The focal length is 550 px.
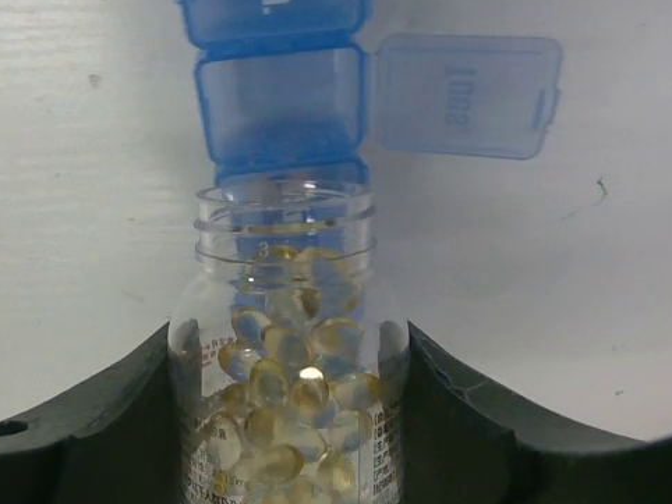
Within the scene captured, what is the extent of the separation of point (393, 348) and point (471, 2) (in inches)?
3.56

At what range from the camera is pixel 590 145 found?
0.567 ft

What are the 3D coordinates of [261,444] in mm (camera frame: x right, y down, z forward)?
(-13, 35, 96)

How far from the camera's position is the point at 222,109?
0.411 feet

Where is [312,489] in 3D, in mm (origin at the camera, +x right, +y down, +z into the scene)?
(-4, 43, 98)

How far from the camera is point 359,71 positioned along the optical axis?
124 mm

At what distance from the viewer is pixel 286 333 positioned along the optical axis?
0.10m

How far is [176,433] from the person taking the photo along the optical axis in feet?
0.37

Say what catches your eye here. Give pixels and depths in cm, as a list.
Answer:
- open lid (463, 95): 12.3 cm
- blue strip (279, 109): 12.7 cm
- bottle (283, 223): 9.9 cm

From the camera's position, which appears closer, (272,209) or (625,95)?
(272,209)

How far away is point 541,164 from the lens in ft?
0.57

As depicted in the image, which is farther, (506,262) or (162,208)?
(506,262)

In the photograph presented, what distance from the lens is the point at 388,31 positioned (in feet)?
0.46

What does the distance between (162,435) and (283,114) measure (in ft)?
0.25

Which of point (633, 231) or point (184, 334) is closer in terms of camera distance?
point (184, 334)

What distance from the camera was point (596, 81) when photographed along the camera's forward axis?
6.29 inches

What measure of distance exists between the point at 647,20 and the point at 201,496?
0.16 metres
